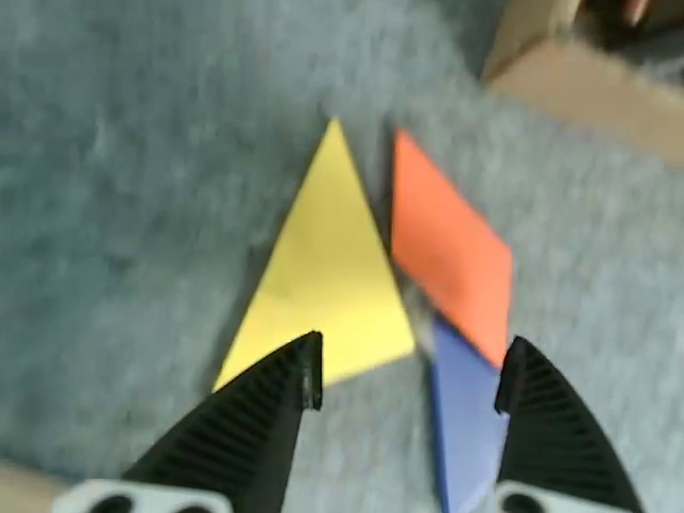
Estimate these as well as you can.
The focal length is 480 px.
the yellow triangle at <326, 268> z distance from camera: 0.15 m
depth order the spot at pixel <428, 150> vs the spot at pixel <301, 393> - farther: the spot at pixel <428, 150>
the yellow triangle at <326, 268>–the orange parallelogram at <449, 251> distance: 0.04 m
